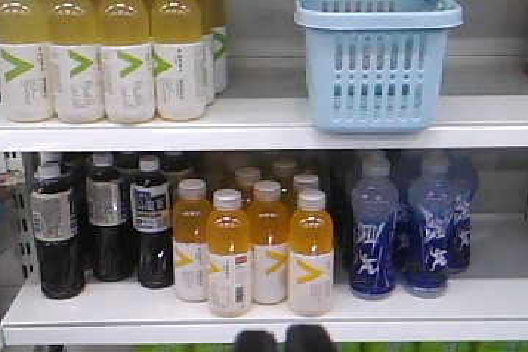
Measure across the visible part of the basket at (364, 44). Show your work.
Real size ≈ 16.3 cm
Endpoints: (307, 46), (446, 43)
Apparent size = √((446 − 307)² + (46 − 43)²) = 139 px
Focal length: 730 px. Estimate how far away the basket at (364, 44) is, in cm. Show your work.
Depth = focal length × real size / apparent size = 730 × 16.3 / 139 = 85.6 cm
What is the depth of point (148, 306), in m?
1.09
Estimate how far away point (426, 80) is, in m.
0.88
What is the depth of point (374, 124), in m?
0.90
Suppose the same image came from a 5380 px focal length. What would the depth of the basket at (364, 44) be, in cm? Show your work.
Depth = focal length × real size / apparent size = 5380 × 16.3 / 139 = 630.9 cm
